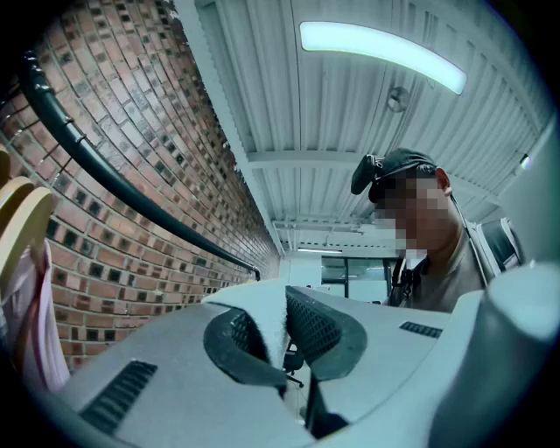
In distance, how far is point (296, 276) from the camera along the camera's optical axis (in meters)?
3.951

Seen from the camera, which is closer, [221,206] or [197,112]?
[197,112]

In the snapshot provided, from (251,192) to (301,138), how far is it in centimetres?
85.4

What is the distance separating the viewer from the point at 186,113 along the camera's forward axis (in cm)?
51.5

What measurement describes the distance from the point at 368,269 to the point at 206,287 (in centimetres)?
503.8

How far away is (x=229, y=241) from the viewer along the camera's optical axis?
114.1 centimetres

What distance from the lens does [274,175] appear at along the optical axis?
6.177 feet

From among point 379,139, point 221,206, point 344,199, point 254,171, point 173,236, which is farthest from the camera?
point 344,199

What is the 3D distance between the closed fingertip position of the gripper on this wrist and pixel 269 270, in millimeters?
2845

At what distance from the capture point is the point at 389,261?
12.941 ft

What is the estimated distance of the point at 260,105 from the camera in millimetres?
1041

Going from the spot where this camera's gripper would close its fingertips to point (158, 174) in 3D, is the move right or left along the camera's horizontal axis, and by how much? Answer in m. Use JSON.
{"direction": "left", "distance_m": 0.543}

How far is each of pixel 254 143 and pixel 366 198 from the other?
6.456 ft

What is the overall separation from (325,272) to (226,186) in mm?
4172

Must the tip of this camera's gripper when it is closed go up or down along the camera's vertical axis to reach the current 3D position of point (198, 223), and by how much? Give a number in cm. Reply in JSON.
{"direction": "up", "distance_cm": 4.9}

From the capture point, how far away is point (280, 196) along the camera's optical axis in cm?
231.3

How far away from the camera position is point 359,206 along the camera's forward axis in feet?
7.320

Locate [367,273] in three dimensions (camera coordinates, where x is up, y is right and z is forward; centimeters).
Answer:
(-177.1, 314.4, 394.8)

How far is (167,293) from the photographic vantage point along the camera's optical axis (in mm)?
500

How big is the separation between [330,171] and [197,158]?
1.592 meters

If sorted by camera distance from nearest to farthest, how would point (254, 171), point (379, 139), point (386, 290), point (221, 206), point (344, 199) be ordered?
point (221, 206) → point (379, 139) → point (254, 171) → point (344, 199) → point (386, 290)

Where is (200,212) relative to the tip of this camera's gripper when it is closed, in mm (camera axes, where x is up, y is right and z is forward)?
(121, -495, 656)

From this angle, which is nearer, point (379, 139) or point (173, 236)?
point (173, 236)

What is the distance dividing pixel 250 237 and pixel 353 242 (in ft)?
12.028

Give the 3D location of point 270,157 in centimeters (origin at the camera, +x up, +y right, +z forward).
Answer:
(76.7, -8.5, 146.5)

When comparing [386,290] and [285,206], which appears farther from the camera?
[386,290]

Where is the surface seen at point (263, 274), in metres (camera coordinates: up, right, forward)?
(-0.952, -0.262, 2.345)
